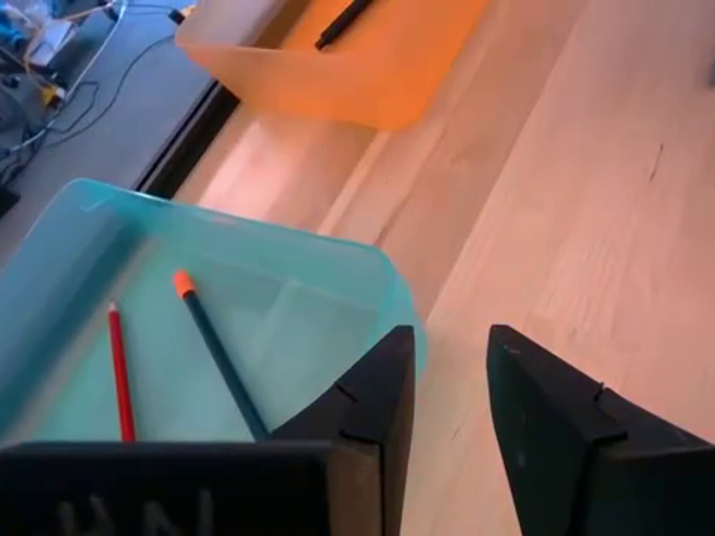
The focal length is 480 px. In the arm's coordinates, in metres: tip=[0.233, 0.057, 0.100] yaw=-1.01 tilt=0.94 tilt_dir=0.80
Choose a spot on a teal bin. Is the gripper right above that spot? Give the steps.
Teal bin: at (15, 328)
Where the gripper would land: (517, 454)
Error right in the image: about -0.297 m
Error up in the image: about 0.087 m
Image right, in the arm's axes = (cos(yaw), sin(yaw)) = (cos(-1.01), sin(-1.01)) = (0.532, -0.847)
Image up, in the arm's axes = (-sin(yaw), cos(yaw)) = (0.847, 0.532)
Move = error right * image right + error up * image up = -0.297 * (0.532, -0.847) + 0.087 * (0.847, 0.532) = (-0.084, 0.298) m
Goal = tip + move = (0.233, 0.057) + (-0.084, 0.298) = (0.149, 0.355) m
Distance to move = sqrt((-0.084)^2 + 0.298^2) = 0.310 m
Lined up (within 0.02 m)? 0.310 >= 0.02, so no
